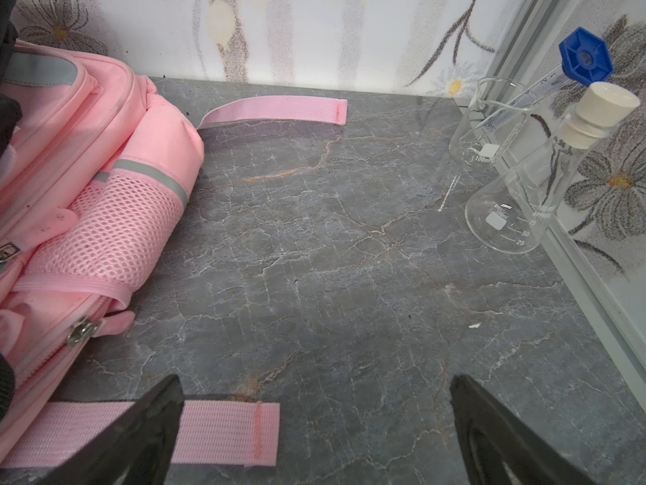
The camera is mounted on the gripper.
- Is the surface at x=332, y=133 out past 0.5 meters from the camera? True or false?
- False.
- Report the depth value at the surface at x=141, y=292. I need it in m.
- 0.183 meters.
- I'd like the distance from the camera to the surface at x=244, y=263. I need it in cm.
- 20.3 centimeters.
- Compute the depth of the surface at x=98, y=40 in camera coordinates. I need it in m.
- 0.338 meters.
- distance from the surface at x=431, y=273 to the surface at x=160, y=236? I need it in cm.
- 19.4 centimeters.
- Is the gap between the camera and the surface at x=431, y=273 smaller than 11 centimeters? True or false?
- False.
